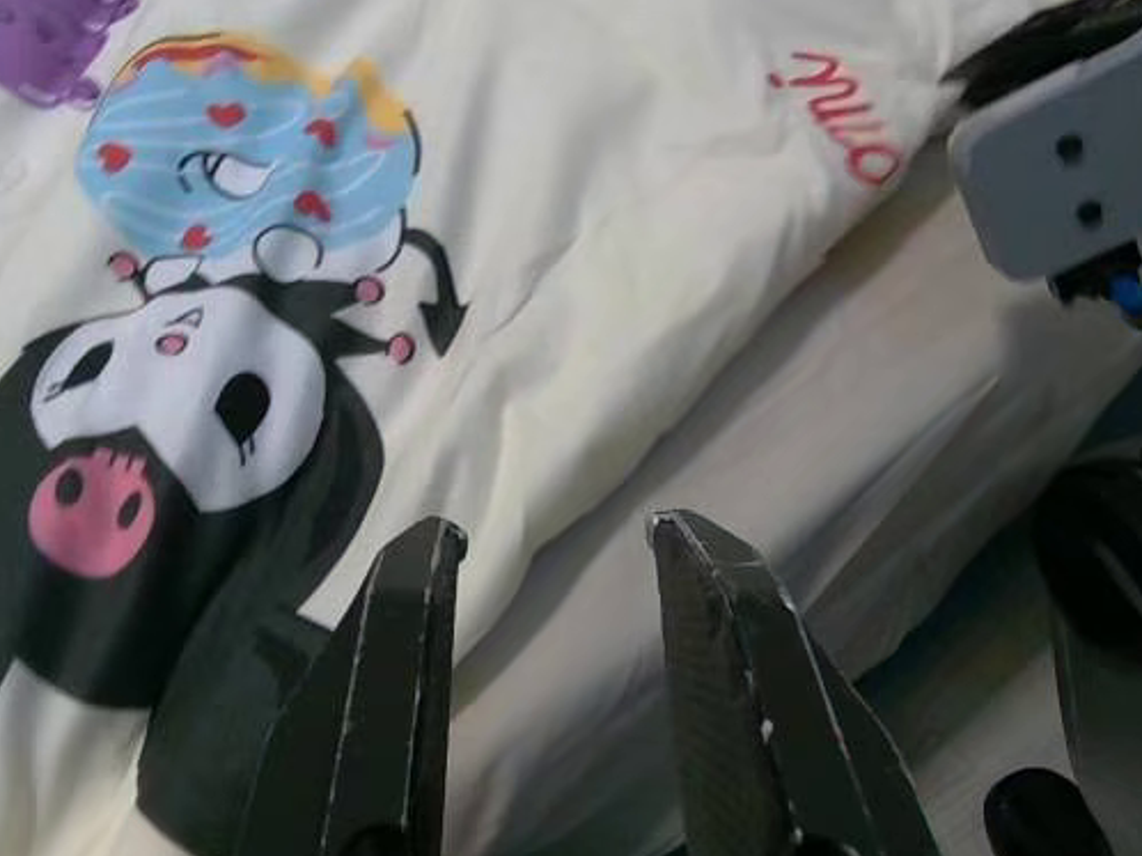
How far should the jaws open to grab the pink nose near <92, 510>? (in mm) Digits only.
37
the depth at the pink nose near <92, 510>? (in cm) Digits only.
27.9
